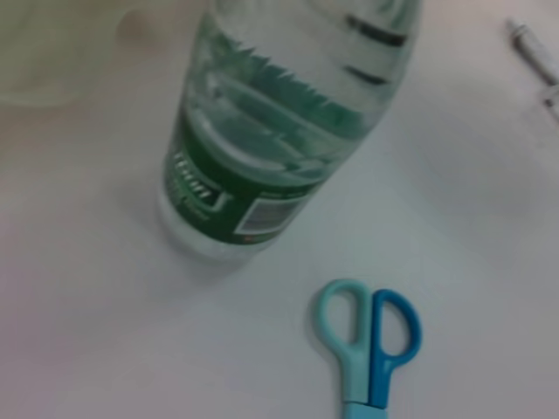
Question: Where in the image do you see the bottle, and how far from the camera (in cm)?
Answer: (280, 131), 14.9 cm

